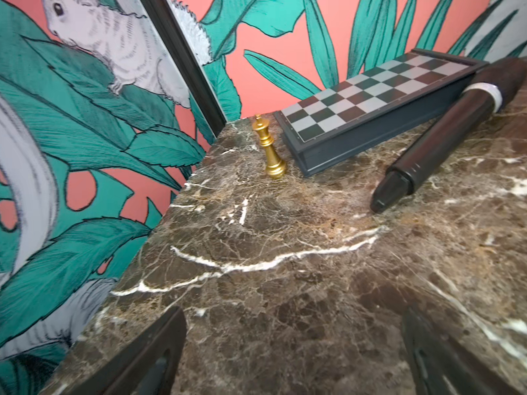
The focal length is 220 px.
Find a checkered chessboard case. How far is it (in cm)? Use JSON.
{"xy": [401, 93], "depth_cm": 27.4}
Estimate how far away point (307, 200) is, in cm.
25.1
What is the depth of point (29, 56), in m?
0.244
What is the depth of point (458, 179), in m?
0.210
